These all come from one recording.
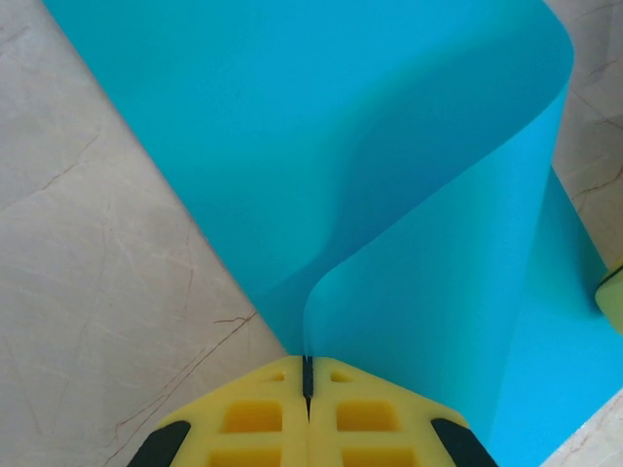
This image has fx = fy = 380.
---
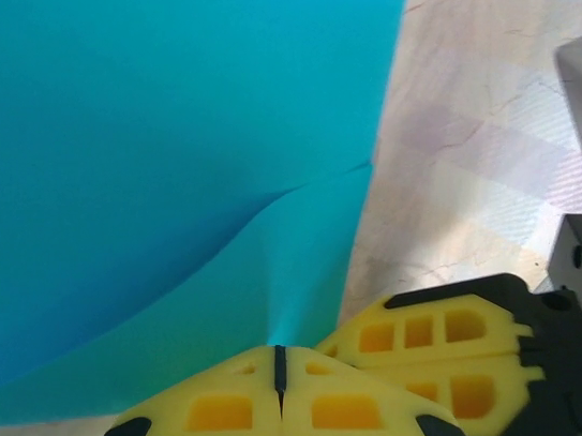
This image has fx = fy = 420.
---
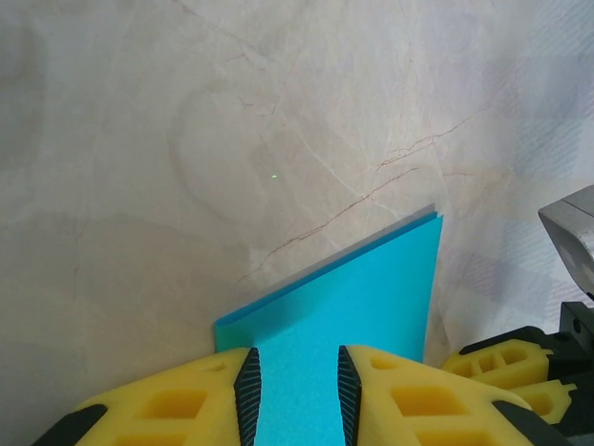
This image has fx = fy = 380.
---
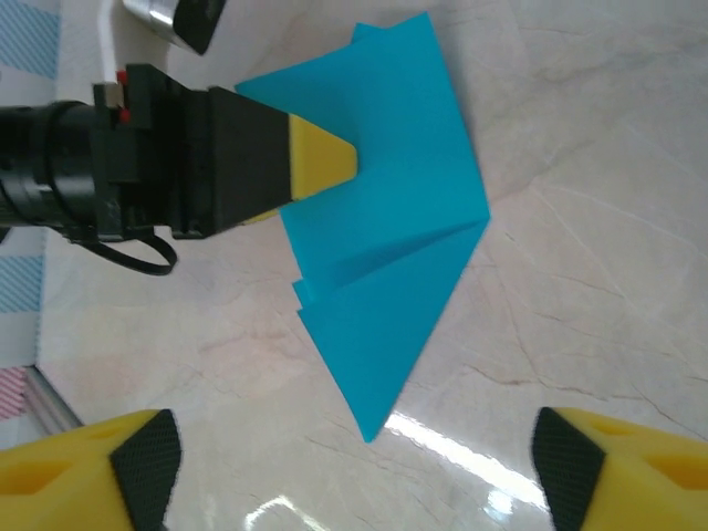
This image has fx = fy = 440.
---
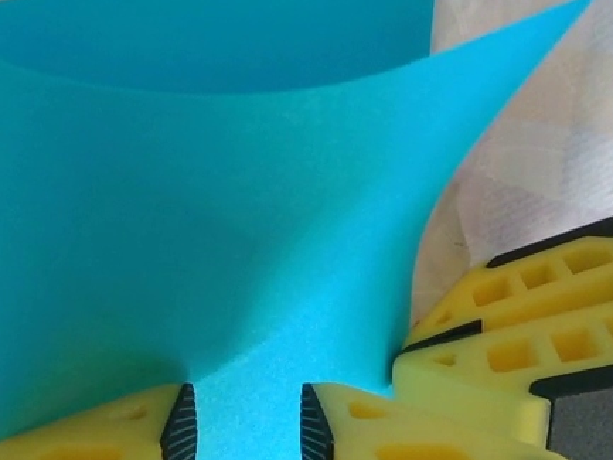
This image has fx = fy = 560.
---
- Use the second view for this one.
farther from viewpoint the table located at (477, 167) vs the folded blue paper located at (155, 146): The table
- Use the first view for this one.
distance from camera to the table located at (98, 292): 9cm
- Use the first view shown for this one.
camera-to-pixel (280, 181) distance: 9cm
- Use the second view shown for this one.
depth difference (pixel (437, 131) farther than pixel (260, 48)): 6cm
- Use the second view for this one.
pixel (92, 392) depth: 7cm
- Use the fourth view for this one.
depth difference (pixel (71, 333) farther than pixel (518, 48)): 36cm
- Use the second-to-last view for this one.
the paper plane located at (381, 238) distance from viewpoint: 21cm
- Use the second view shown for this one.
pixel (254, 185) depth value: 7cm
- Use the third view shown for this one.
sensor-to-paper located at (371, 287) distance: 12cm
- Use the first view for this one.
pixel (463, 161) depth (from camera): 11cm
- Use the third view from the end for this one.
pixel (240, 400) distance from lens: 7cm
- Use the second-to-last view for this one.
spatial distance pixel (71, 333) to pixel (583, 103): 59cm
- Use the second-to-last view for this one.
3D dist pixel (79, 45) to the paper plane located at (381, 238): 53cm
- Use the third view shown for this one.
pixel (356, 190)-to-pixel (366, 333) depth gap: 2cm
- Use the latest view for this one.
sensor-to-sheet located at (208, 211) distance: 8cm
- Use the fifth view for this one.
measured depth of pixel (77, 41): 6cm
